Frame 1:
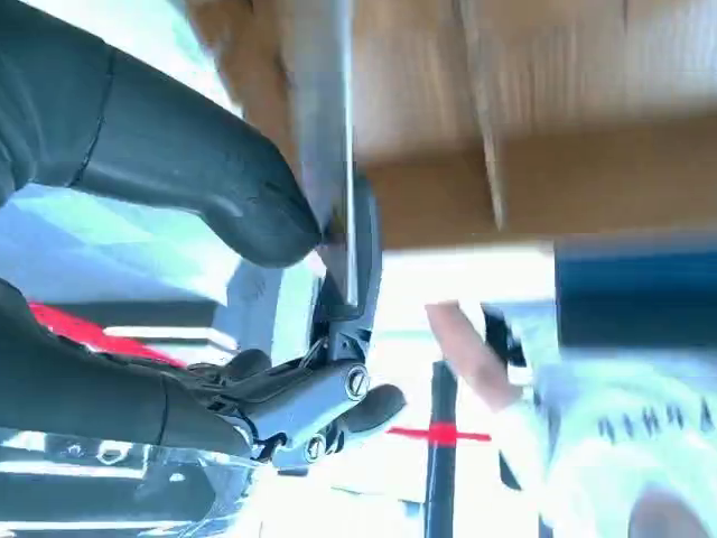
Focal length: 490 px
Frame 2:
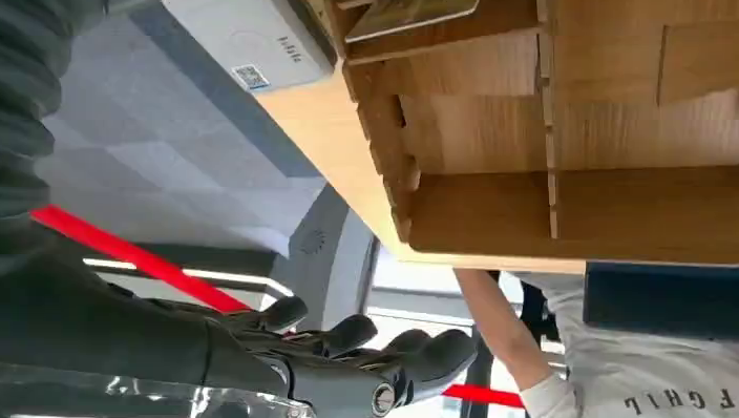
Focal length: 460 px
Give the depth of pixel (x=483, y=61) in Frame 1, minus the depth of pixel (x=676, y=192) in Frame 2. -4.6 cm
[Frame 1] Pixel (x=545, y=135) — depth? Approx. 25.1 cm
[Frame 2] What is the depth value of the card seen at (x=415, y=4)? Approx. 19.7 cm
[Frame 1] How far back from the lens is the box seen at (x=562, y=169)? Approx. 25.0 cm
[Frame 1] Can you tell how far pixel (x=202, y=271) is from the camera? Approx. 277.4 cm
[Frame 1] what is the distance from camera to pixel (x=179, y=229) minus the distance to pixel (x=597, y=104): Approx. 205.4 cm
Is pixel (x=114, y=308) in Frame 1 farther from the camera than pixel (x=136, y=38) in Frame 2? Yes
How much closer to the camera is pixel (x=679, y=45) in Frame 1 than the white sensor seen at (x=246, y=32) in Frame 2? 11.0 cm
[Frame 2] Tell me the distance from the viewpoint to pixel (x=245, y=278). Approx. 330.7 cm
